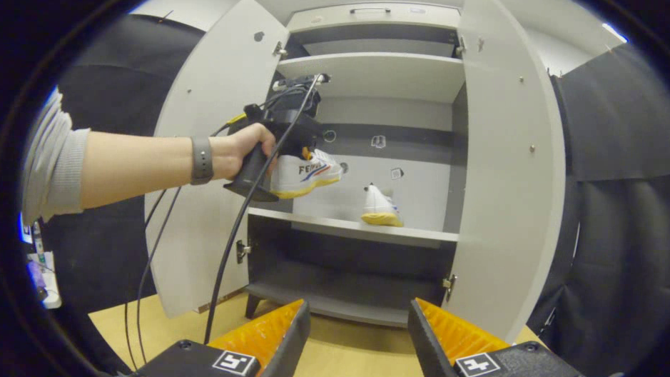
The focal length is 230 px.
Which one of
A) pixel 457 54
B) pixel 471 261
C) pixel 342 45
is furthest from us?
pixel 342 45

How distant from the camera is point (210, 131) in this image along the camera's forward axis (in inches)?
14.73

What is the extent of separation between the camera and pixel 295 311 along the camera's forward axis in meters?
0.13

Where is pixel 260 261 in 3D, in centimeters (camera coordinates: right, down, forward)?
(-20.5, 21.7, 56.4)

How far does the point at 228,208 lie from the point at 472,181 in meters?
0.48

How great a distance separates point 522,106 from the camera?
171 millimetres

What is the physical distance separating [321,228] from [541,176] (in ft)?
2.08

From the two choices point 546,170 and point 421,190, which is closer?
point 546,170

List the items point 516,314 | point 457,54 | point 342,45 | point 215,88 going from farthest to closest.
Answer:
point 342,45, point 457,54, point 215,88, point 516,314

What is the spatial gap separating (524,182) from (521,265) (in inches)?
3.78

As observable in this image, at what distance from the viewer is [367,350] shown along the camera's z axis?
39.8 centimetres

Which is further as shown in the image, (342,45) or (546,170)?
(342,45)

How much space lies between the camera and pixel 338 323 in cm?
52.1

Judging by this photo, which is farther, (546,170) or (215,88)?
(215,88)

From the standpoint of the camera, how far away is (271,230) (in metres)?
0.62

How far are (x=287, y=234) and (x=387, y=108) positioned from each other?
56.6 centimetres

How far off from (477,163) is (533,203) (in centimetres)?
18.9

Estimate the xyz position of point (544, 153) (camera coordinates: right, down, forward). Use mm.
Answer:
(183, -44, 137)

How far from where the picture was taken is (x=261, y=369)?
6.1 cm

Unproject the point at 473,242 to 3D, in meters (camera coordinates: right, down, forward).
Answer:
(0.213, 0.089, 0.295)

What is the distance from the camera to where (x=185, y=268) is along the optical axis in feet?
1.06

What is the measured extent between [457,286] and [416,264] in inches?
12.24

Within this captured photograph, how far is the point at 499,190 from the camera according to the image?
234mm
